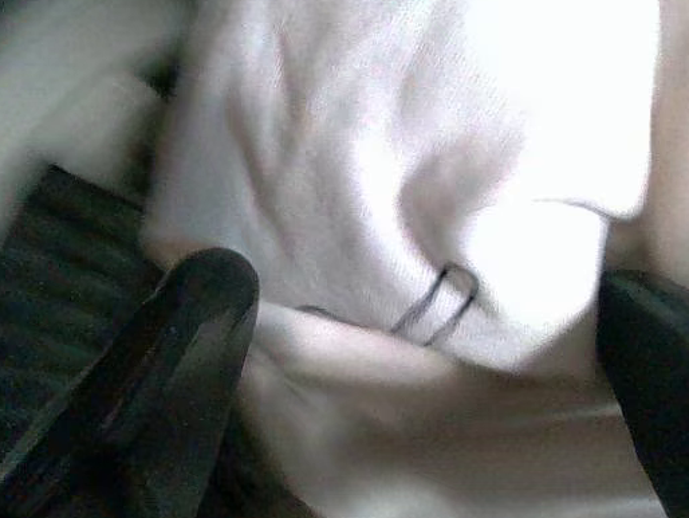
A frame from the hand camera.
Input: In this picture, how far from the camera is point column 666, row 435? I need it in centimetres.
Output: 7.2 centimetres
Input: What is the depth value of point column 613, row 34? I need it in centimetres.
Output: 8.6 centimetres
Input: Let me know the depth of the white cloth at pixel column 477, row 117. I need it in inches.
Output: 3.1 inches
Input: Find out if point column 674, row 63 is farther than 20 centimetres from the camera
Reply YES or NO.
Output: NO
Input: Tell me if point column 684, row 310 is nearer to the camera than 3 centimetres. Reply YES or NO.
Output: NO
